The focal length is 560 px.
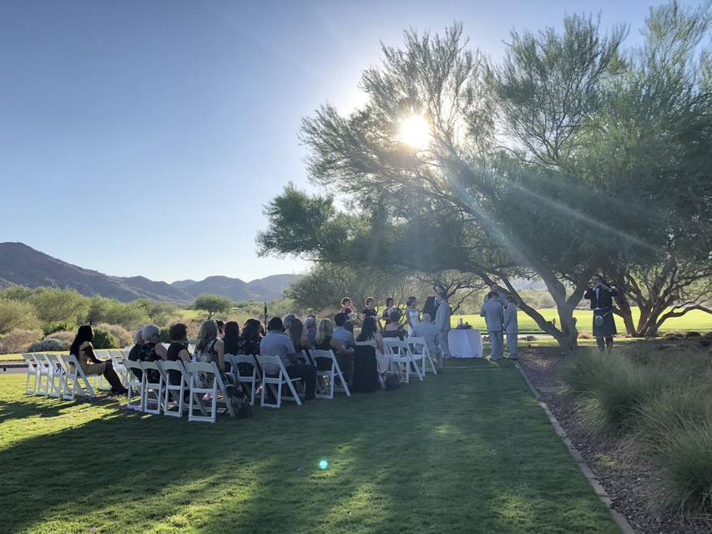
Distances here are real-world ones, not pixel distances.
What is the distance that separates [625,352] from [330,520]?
8.14 m

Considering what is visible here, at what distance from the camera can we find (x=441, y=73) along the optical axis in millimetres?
14783

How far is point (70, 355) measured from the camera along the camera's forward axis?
9352 millimetres

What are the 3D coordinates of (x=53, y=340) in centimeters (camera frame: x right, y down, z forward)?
(-1307, 319, 2468)

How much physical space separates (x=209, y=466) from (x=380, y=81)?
11.8m

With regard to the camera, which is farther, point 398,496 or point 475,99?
point 475,99

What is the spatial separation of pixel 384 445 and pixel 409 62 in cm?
1164

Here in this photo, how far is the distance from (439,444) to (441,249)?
9914mm

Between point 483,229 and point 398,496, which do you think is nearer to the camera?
point 398,496

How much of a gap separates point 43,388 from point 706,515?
11.5m

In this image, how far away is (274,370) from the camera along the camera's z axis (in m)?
8.14

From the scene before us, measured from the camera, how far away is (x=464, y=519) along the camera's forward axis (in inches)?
141

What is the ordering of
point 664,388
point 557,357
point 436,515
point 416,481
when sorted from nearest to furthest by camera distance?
point 436,515 < point 416,481 < point 664,388 < point 557,357

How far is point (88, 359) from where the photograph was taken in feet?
32.2

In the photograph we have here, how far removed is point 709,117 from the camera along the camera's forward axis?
11.2 m

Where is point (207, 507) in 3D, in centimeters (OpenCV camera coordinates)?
(-104, 168, 396)

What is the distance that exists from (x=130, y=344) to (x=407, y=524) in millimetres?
26221

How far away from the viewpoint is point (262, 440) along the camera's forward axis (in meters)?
5.97

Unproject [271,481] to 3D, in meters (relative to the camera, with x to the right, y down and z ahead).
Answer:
(-0.67, 1.71, 4.52)

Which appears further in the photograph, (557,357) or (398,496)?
(557,357)

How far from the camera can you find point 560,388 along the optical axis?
325 inches

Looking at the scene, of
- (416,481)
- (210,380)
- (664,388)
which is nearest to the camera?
(416,481)

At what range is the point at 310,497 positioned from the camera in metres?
4.10
